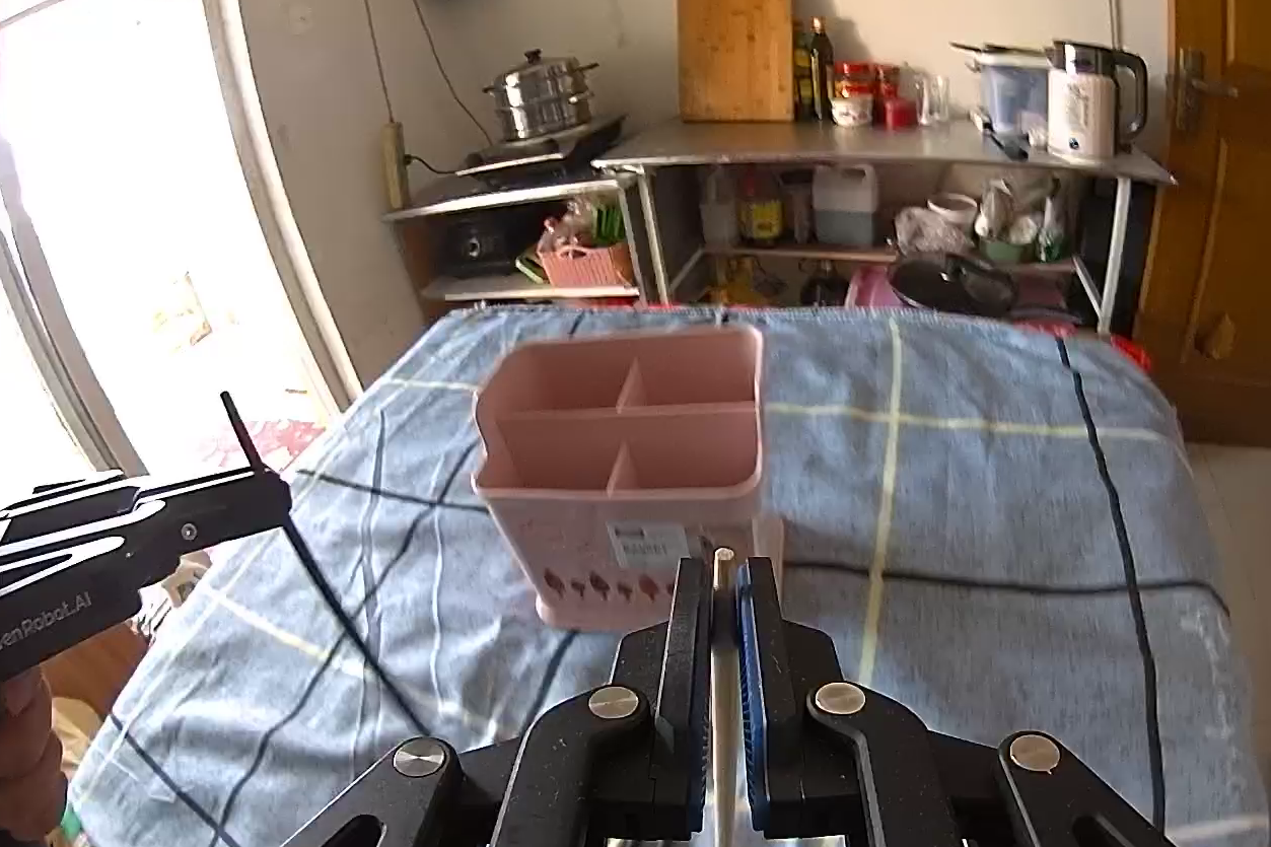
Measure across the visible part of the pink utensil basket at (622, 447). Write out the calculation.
Physical size ~ 15.0 cm
Opposite edges: (475, 488), (762, 473)
Size in pixels = sqrt((762 - 475)**2 + (488 - 473)**2) = 287 px
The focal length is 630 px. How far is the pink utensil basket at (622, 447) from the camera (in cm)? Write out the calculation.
Distance from the camera = focal length * physical size / size in pixels = 630 * 15.0 / 287 = 32.9 cm
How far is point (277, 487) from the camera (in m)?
0.16
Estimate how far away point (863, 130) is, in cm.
129.8
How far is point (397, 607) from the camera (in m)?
0.37
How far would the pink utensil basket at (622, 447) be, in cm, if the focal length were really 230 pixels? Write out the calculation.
Distance from the camera = focal length * physical size / size in pixels = 230 * 15.0 / 287 = 12.0 cm
